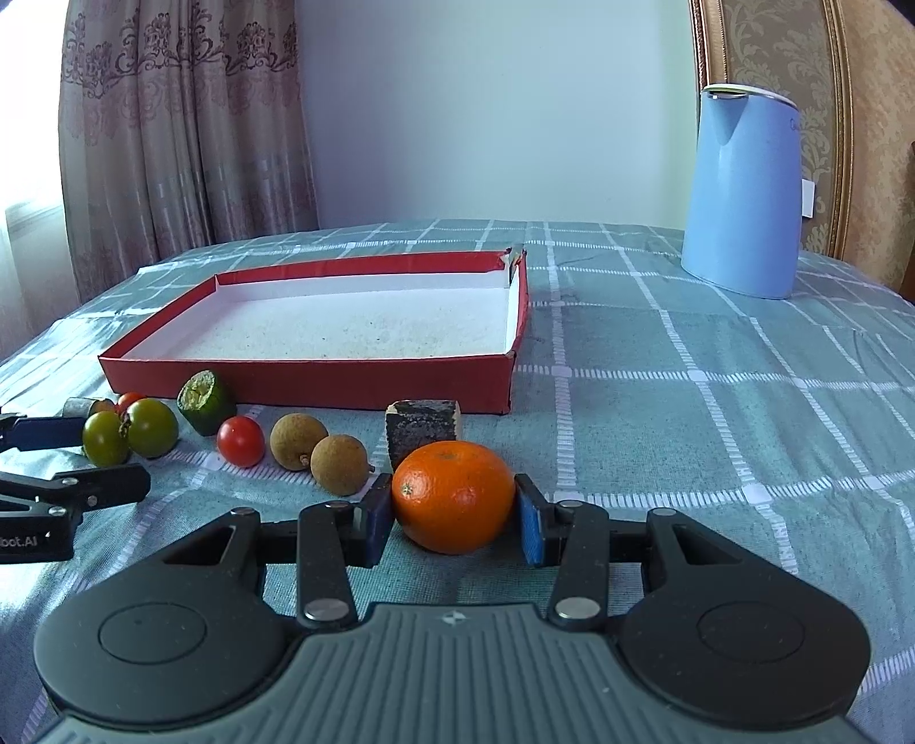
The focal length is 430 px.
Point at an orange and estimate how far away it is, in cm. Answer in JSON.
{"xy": [452, 491], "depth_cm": 11.6}
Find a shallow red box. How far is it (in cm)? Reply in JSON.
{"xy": [405, 327], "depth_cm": 32.3}
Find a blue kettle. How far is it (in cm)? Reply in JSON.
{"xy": [742, 238], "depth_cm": 35.6}
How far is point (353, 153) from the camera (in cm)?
122.8
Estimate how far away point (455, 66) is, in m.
0.96
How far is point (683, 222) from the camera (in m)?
0.94
